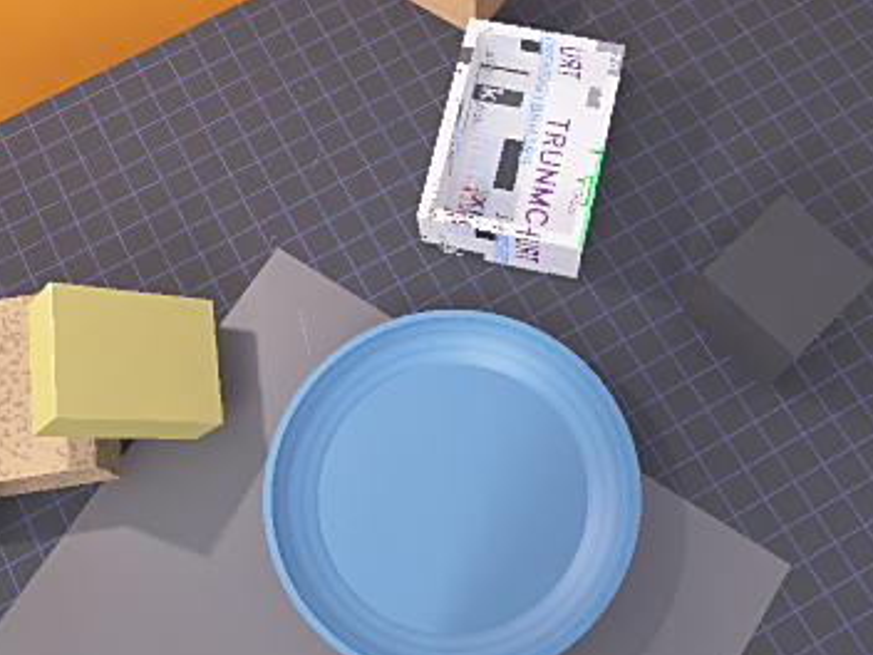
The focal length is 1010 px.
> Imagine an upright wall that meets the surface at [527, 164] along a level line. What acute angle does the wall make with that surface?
90°
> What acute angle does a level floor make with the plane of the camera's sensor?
18°
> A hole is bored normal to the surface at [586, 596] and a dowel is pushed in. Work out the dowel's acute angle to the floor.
49°
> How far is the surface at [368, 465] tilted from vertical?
90°
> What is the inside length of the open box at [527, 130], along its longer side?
3.8 in
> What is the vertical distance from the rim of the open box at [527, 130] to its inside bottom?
1.3 in
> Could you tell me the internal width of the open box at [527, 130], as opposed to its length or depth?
2.6 in
